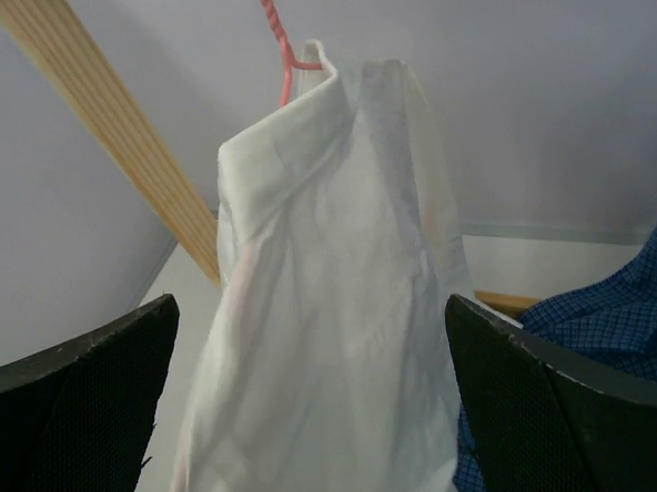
The distance from the camera to point (3, 444) comes out to 67 millimeters.
By my estimate, point (254, 255) is 192 millimeters from the camera.
The scene depth at point (13, 80) is 653 millimeters.
Point (110, 475) sits 101 millimeters from the camera.
